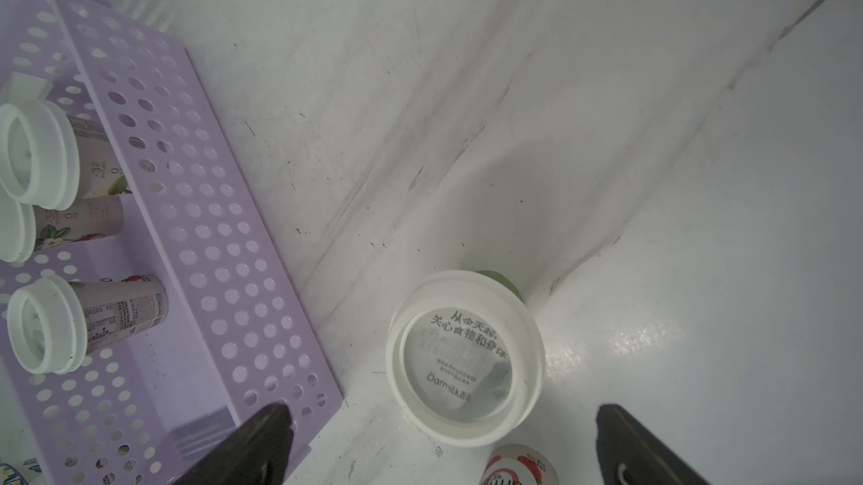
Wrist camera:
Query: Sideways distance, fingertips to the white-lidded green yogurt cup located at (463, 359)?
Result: right 0.3 inches
